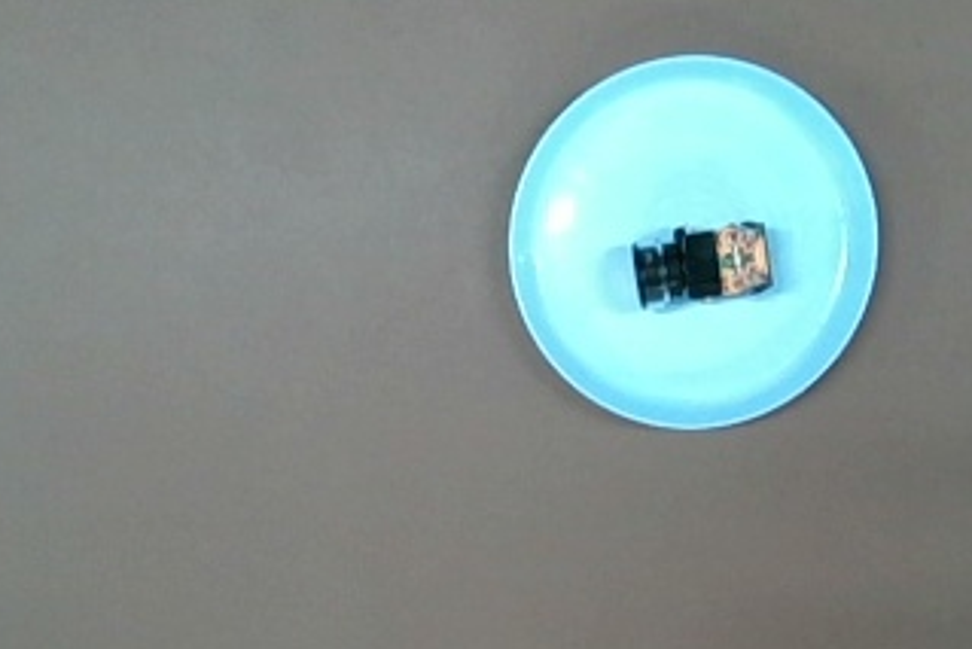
To pick up the round blue plate, how wide is it across?
Answer: 185mm
What's the camera's distance to the round blue plate?
Answer: 597mm
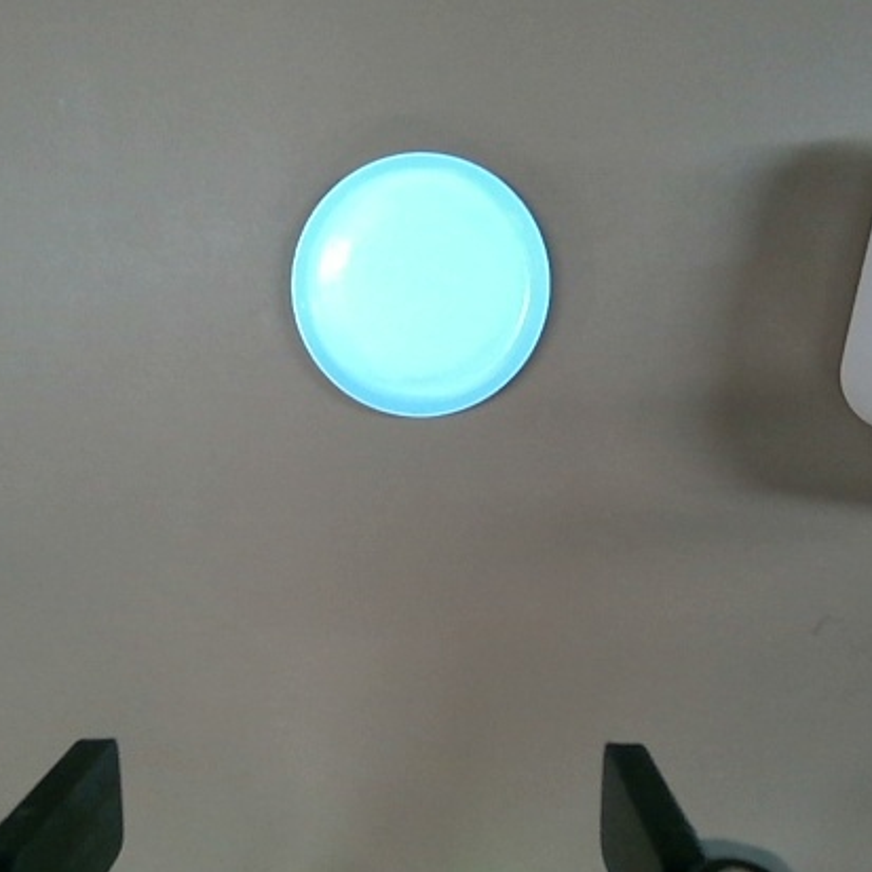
To pick up the blue plate, how wide is it across?
Answer: 182mm
What's the camera's distance to the blue plate?
Answer: 594mm
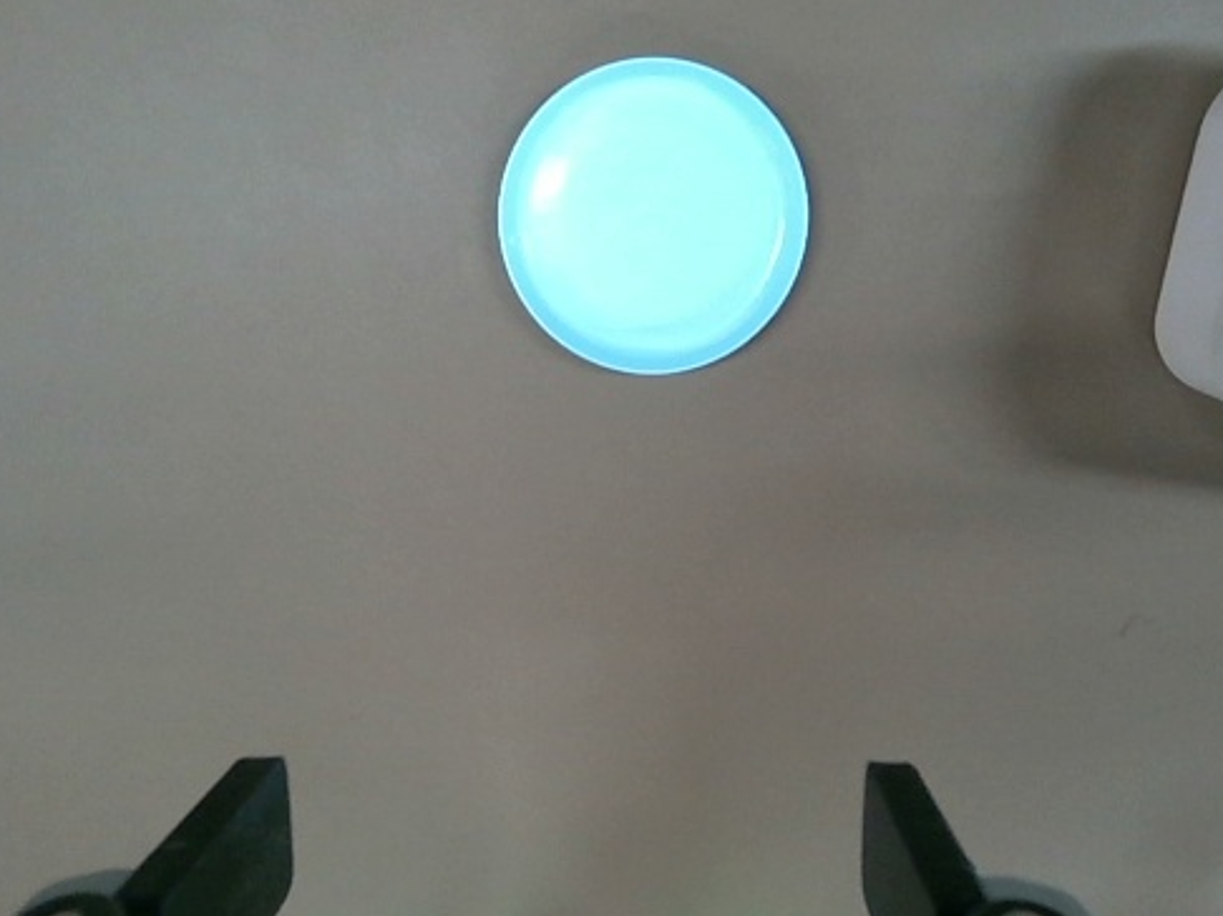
What's the camera's distance to the blue plate?
Answer: 590mm
